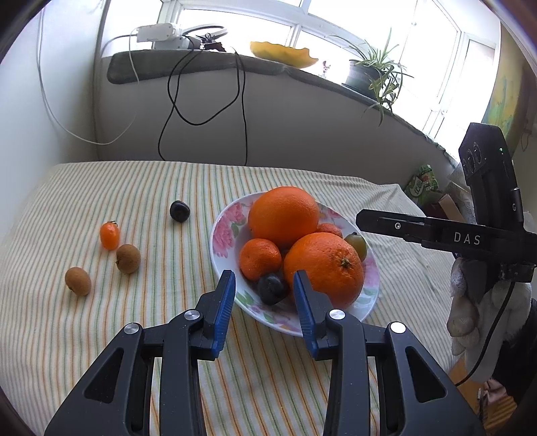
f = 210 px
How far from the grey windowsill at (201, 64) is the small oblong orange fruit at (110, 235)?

Around 398 millimetres.

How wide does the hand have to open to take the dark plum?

It measures about 23 millimetres.

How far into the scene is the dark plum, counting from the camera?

Roughly 147 millimetres from the viewpoint.

